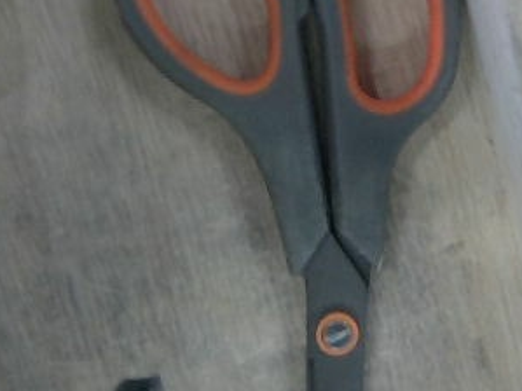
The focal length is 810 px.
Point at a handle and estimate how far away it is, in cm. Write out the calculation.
Pixel: (367, 124)
Edge pixels: (326, 52), (459, 32)
Apparent size = sqrt((459 - 326)**2 + (52 - 32)**2) = 134 px
Real size ~ 3.2 cm
Distance = focal length * real size / apparent size = 810 * 3.2 / 134 = 19.3 cm
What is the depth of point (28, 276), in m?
0.195
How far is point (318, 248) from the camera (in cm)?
19.4
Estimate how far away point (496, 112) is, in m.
0.193
